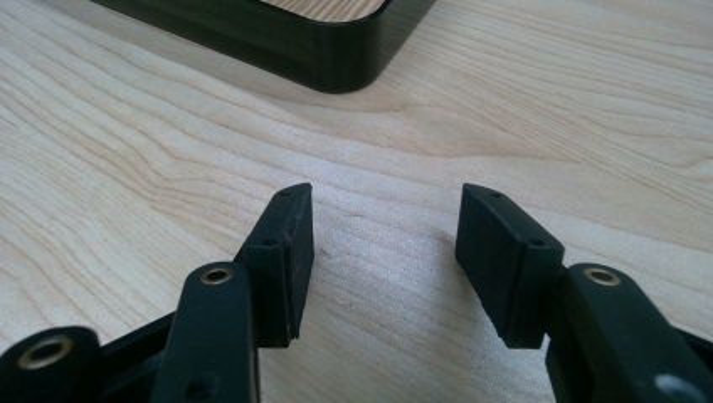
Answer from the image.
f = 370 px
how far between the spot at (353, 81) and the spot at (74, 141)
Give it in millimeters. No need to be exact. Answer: about 103 mm
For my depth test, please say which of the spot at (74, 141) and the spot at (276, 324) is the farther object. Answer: the spot at (74, 141)
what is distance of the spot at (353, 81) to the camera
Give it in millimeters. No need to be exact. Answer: about 137 mm
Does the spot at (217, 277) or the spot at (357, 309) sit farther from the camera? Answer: the spot at (357, 309)
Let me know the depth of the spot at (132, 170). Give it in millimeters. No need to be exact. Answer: about 124 mm
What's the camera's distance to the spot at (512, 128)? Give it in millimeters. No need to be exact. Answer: about 134 mm
